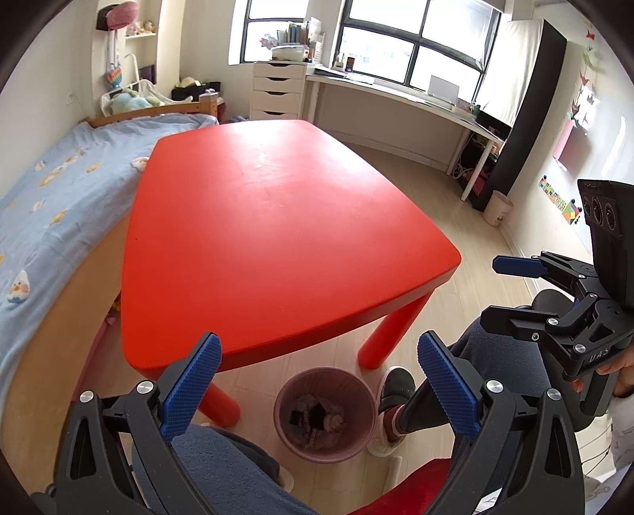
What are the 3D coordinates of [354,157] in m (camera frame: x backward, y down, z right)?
(-0.565, -0.281, 0.085)

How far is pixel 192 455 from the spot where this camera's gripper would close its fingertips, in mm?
155

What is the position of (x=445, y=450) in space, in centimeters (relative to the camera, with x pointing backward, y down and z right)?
(-52.4, 56.0, 38.7)

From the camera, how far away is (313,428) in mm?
534

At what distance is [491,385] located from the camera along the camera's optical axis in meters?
0.063

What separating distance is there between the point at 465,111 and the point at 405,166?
78.6 centimetres

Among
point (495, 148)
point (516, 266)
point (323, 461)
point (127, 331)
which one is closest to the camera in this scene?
point (516, 266)

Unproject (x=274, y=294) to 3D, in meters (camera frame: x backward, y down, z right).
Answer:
(-0.270, 0.029, -0.052)

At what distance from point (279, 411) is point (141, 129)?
1216 mm

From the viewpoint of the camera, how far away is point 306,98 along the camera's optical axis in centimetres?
131.7

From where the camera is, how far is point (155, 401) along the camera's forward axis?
6.1 cm

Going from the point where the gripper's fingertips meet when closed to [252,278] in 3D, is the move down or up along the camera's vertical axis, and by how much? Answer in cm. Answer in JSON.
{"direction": "up", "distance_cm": 2.4}

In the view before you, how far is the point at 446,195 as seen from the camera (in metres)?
1.622

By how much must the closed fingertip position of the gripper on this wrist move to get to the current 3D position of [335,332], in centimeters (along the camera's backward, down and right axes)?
(-14.7, 3.9, 1.8)

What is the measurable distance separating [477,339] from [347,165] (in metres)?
0.448

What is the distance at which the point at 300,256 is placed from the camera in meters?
0.314

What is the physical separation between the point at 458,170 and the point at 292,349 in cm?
223.7

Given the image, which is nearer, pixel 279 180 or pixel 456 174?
pixel 279 180

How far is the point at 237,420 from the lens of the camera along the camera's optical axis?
52.5 centimetres

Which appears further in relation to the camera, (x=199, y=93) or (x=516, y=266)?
(x=199, y=93)

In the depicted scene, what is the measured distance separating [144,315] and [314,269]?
21.5 centimetres

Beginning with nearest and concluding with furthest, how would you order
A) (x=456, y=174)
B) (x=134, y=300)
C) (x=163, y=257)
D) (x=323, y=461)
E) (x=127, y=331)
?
(x=127, y=331), (x=134, y=300), (x=163, y=257), (x=323, y=461), (x=456, y=174)

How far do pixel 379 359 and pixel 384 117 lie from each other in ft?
6.280

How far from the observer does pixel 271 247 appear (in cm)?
31.7

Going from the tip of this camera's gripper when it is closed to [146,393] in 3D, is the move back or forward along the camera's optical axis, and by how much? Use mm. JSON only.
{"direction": "back", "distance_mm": 71}

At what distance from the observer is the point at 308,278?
0.292m

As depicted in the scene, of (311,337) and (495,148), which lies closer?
(311,337)
